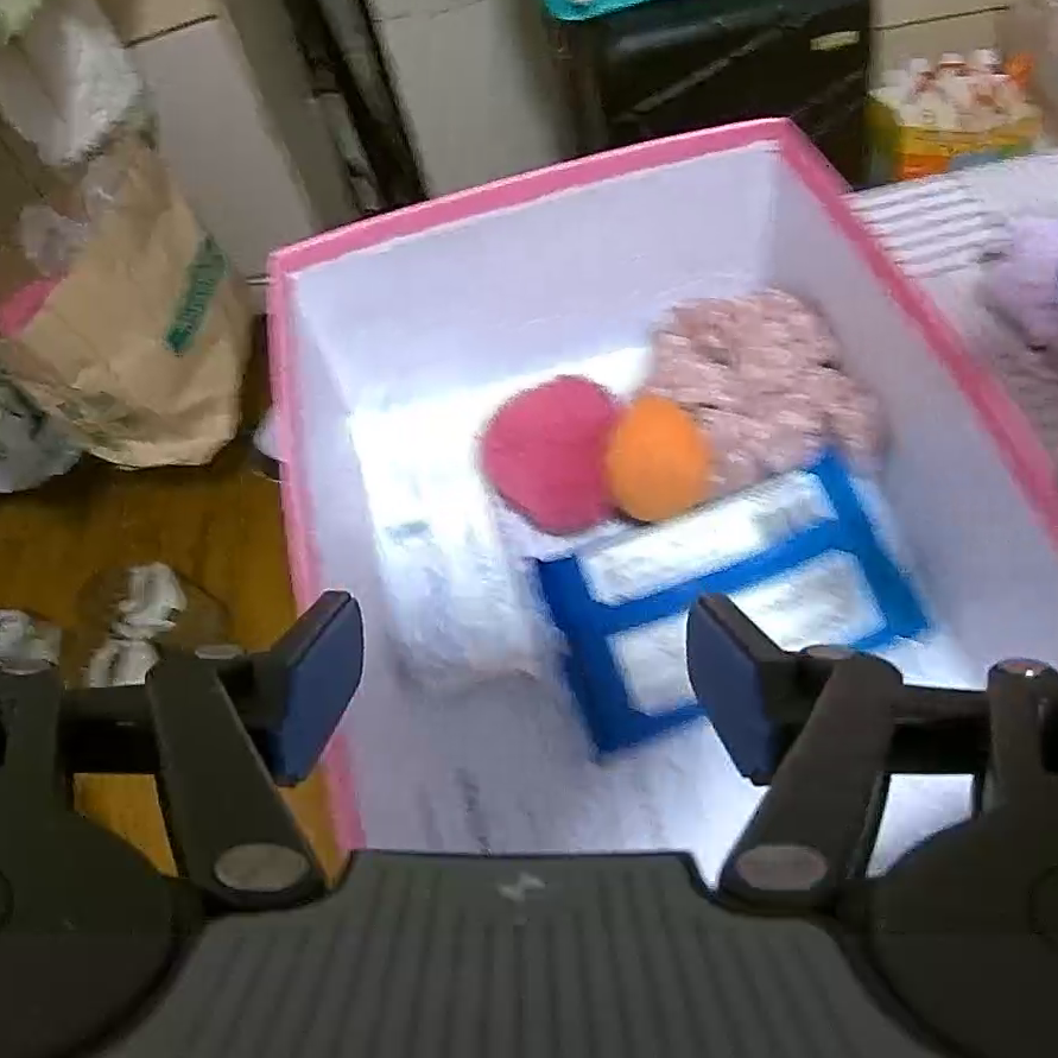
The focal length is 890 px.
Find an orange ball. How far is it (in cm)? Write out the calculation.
Position in the image: (661, 462)
Endpoints: (640, 397), (673, 517)
Size in the image = sqrt((673 - 640)^2 + (517 - 397)^2) = 124 px
Real size ≈ 4.6 cm
Distance = focal length * real size / size in the image = 890 * 4.6 / 124 = 33.0 cm
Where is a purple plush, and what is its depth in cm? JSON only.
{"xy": [1041, 290], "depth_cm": 35.5}
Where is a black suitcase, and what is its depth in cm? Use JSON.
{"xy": [721, 52], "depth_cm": 85.5}
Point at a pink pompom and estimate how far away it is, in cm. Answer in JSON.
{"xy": [549, 456], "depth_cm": 33.4}
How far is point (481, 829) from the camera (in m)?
0.281
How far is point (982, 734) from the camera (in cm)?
8.7
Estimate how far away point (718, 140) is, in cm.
32.8
